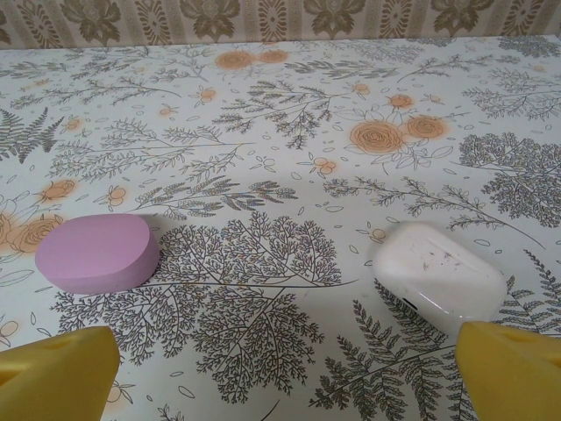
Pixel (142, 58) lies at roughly 0.37 metres from the camera.
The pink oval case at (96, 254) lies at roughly 0.17 metres from the camera.
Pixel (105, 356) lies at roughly 0.09 metres from the camera.
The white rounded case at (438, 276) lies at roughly 0.16 metres from the camera.
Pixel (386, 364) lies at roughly 0.16 metres from the camera.
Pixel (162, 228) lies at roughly 0.21 metres from the camera.
